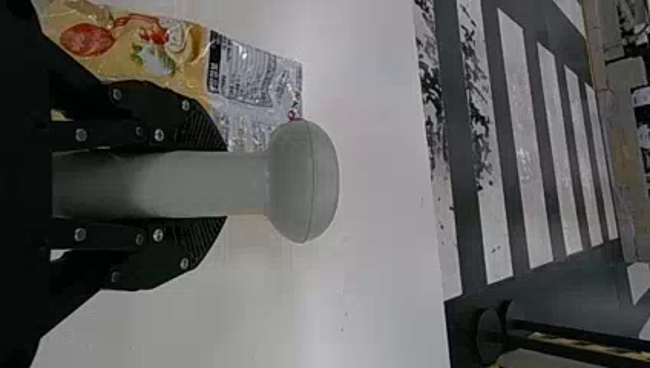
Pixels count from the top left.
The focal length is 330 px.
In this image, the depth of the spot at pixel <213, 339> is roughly 29.9 centimeters.
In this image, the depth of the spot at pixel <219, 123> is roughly 25.9 centimeters.
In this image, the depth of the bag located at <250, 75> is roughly 29.0 centimeters.
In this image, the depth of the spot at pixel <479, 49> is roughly 252.8 centimeters.
